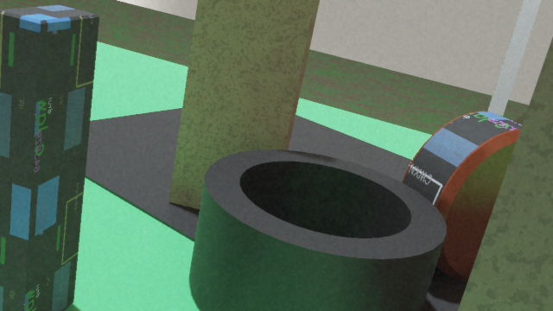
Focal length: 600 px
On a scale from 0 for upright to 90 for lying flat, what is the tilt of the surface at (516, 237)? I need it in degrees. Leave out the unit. 0
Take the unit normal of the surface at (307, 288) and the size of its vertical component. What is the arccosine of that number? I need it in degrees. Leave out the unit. 90
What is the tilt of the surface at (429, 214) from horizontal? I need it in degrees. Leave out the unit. 0
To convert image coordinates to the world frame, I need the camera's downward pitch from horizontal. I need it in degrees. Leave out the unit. 19
